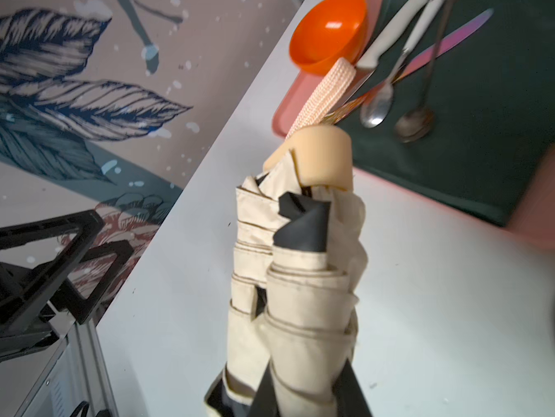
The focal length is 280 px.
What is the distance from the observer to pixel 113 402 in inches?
17.19

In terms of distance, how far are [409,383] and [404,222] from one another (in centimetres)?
13.3

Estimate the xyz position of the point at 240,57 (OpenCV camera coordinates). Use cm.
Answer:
(-7.1, -28.4, 57.5)

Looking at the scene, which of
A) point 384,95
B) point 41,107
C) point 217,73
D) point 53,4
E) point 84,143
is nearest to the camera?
point 384,95

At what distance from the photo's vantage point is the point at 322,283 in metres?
0.072

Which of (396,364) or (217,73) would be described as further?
(217,73)

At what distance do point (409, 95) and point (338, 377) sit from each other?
1.036 feet

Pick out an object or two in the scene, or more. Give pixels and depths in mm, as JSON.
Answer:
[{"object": "umbrella", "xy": [303, 273], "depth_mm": 74}]

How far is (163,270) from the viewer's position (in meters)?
0.484

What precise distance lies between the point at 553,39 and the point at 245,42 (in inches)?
19.27

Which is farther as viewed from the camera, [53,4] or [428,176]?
[53,4]

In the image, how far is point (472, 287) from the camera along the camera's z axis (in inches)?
8.55

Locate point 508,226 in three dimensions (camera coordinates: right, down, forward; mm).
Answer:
(191, 14, 212)

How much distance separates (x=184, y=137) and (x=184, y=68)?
4.62 inches

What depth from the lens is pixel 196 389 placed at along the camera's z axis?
1.162 feet

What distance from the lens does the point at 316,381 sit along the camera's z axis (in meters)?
0.069

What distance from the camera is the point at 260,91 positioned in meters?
0.505

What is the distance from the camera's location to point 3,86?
41.4 cm
